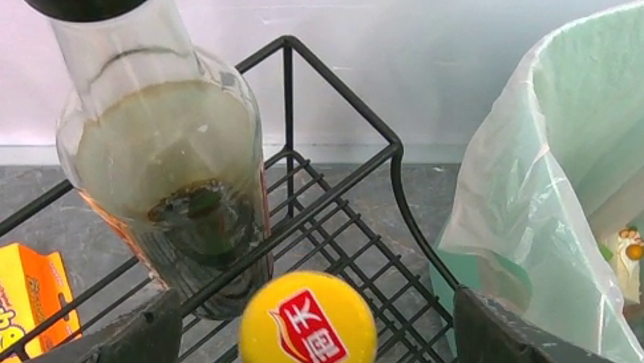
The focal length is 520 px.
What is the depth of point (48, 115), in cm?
47.5
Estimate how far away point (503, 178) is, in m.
0.232
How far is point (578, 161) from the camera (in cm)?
38.6
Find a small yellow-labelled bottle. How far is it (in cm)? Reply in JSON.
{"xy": [308, 335], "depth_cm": 12.1}
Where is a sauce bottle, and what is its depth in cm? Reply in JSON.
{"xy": [161, 138], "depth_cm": 15.2}
